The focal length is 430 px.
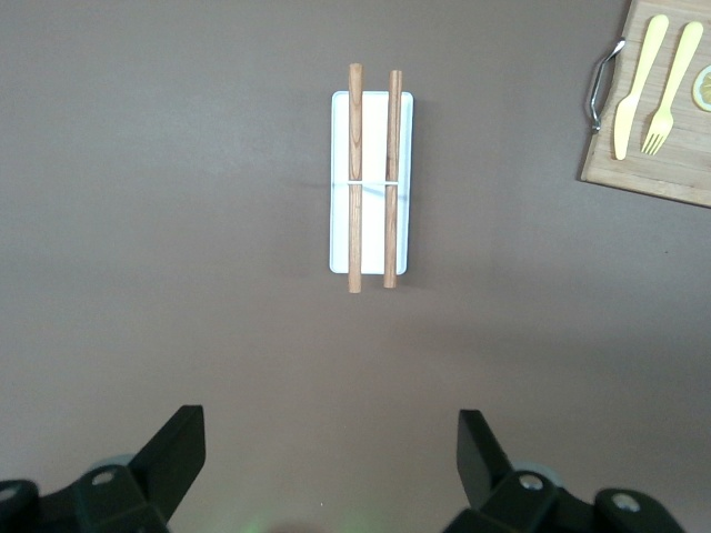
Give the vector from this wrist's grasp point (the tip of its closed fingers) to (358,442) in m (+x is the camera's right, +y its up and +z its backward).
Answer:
(0.009, -0.195, -0.480)

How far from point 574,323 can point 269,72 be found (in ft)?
1.776

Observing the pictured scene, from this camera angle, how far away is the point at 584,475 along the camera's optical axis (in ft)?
2.106

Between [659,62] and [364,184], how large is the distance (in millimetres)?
395

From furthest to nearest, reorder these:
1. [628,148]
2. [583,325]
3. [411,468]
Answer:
[411,468], [583,325], [628,148]

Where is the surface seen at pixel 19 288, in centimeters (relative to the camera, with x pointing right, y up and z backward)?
(-49.3, -2.5, -61.9)

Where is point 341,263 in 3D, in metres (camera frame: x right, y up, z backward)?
(-0.024, 0.010, -0.584)

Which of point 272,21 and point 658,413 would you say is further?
point 658,413

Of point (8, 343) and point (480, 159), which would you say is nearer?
point (480, 159)

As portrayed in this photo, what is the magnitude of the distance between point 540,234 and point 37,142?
0.701m

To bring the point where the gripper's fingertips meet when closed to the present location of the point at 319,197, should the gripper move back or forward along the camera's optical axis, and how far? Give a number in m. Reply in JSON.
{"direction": "forward", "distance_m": 0.423}

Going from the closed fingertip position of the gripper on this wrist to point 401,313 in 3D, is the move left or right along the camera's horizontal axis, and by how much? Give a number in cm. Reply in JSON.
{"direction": "right", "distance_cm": 7.1}

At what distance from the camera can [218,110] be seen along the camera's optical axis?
572 millimetres

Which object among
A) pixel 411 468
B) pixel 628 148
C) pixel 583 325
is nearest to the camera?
pixel 628 148

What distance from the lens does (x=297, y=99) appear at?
56.7 cm

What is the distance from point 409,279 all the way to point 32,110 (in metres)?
0.561

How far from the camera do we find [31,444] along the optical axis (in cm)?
65.9

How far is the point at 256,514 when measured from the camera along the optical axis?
26.32 inches

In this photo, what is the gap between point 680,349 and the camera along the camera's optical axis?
60.7cm

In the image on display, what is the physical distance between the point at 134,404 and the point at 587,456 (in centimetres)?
68.2

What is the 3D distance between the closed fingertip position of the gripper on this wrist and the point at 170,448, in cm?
6.1

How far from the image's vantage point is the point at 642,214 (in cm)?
57.9

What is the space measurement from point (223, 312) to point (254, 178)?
0.643 ft

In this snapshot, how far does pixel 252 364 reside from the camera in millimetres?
629

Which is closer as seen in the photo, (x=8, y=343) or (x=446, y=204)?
(x=446, y=204)

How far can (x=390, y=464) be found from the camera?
0.648 metres

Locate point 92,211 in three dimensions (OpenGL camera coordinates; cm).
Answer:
(-37.3, 8.4, -59.8)
